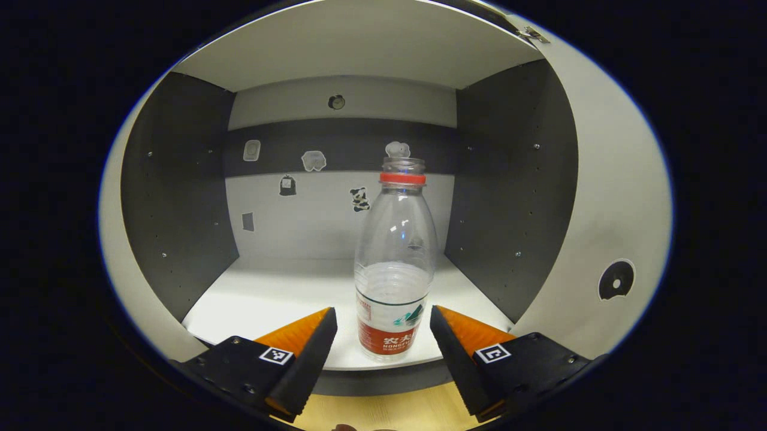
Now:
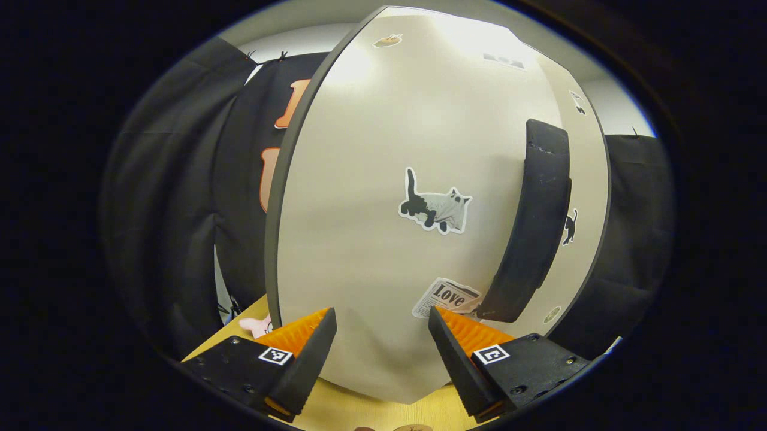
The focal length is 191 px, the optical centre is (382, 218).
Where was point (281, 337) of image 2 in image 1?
on the gripper
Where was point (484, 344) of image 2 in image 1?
on the gripper
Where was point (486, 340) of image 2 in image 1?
on the gripper
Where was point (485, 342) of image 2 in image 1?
on the gripper
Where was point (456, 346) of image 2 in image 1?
on the gripper
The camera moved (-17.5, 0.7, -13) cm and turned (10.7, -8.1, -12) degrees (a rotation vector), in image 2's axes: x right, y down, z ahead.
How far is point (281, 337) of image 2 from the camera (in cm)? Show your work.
Same point in image 1: it moves with the camera, so can't triangulate
Depth by eye ≈ 8.2 cm
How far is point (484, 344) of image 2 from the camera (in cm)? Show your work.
Same point in image 1: it moves with the camera, so can't triangulate
Depth by eye ≈ 7.4 cm
